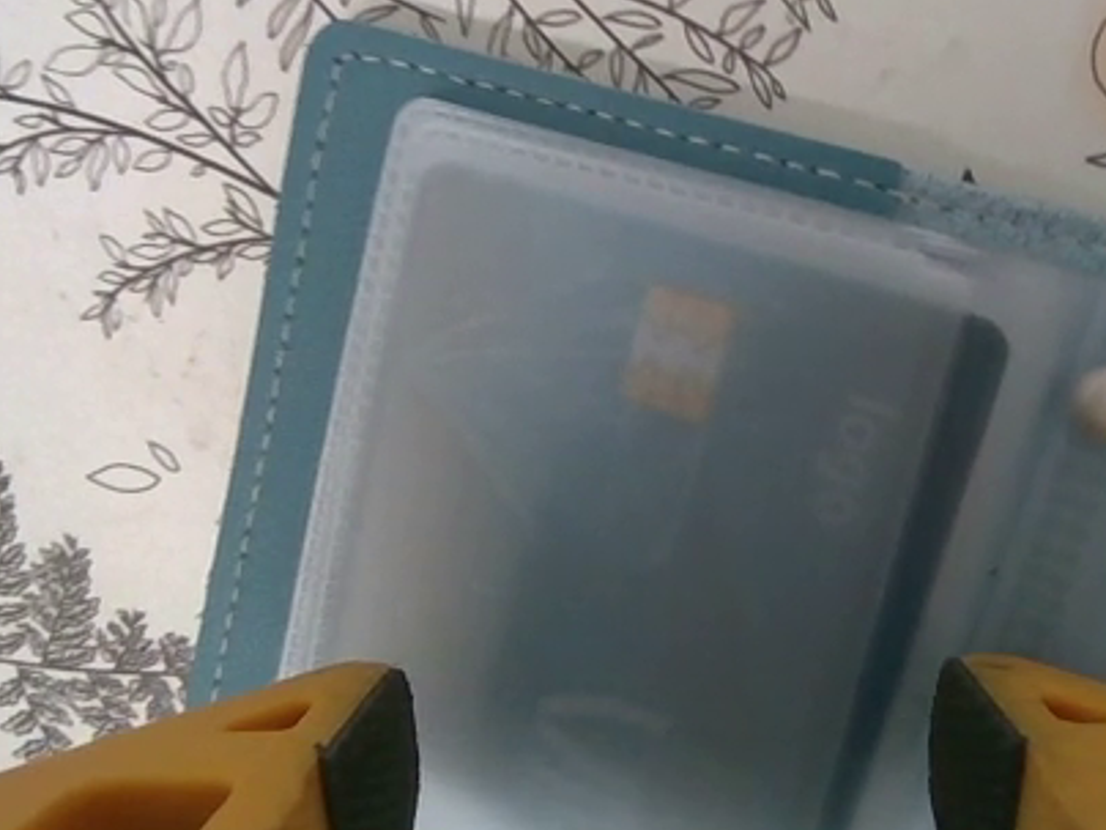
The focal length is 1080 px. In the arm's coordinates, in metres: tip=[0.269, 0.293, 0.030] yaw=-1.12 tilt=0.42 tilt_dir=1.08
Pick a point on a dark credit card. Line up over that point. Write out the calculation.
Dark credit card: at (691, 488)
Going straight down, the gripper lands at: (704, 659)
Error right in the picture ≈ -0.002 m
Error up in the picture ≈ 0.017 m
Picture right, in the arm's axes = (cos(yaw), sin(yaw)) = (cos(-1.12), sin(-1.12)) = (0.436, -0.900)
Picture up, in the arm's axes = (-sin(yaw), cos(yaw)) = (0.900, 0.436)
Move = error right × picture right + error up × picture up = -0.002 × (0.436, -0.900) + 0.017 × (0.900, 0.436) = (0.014, 0.009) m
Target = tip + move = (0.269, 0.293) + (0.014, 0.009) = (0.283, 0.302) m
Distance to move = √(0.014² + 0.009²) = 0.017 m
Lined up already (within 0.02 m)? 0.017 < 0.02, so yes
